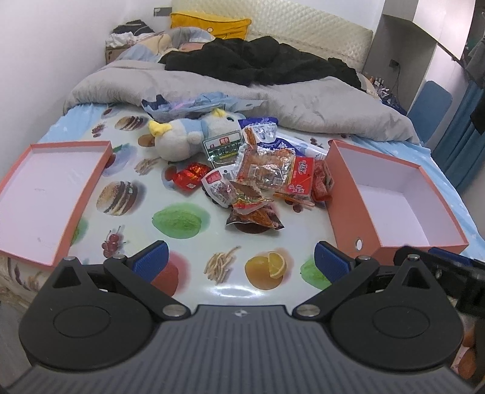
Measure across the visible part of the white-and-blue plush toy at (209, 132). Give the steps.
Physical span ≈ 20.4 cm
Endpoints: (154, 142), (240, 127)
Span in pixels = √((240 - 154)² + (142 - 127)²) = 87 px
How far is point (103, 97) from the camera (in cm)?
66.3
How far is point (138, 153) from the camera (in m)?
0.529
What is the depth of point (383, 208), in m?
0.544
